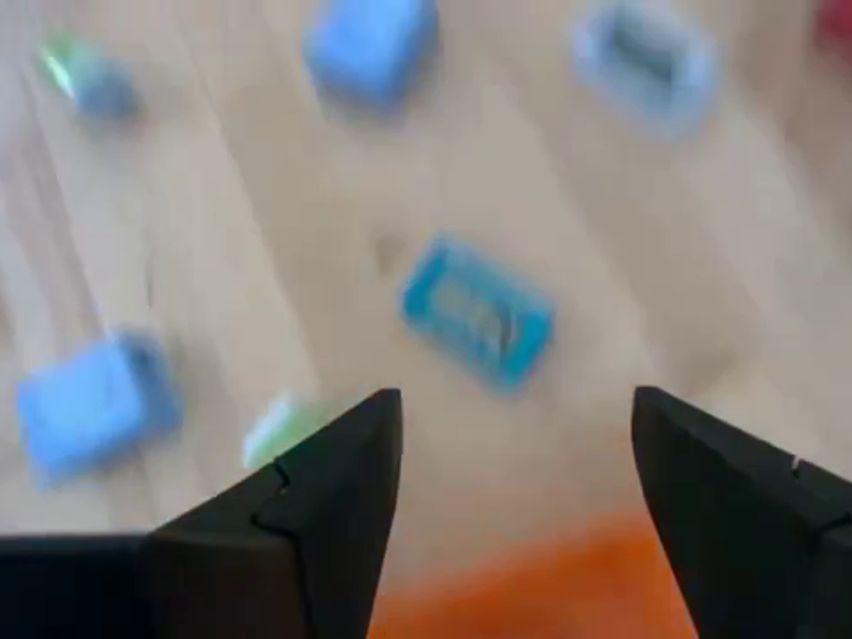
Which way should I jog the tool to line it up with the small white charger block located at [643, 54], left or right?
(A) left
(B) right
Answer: B
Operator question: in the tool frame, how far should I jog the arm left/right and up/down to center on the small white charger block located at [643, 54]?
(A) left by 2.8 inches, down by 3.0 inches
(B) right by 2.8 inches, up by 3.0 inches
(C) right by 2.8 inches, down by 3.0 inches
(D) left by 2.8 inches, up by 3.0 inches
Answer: B
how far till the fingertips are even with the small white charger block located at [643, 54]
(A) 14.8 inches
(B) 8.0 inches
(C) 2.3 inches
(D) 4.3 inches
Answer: B
